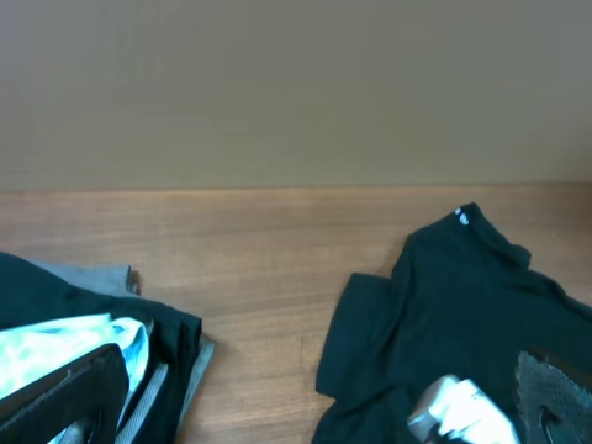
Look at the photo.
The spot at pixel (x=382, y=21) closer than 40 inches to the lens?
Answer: Yes.
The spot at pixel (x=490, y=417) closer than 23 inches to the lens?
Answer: Yes.
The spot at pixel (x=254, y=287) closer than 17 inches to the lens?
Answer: No.
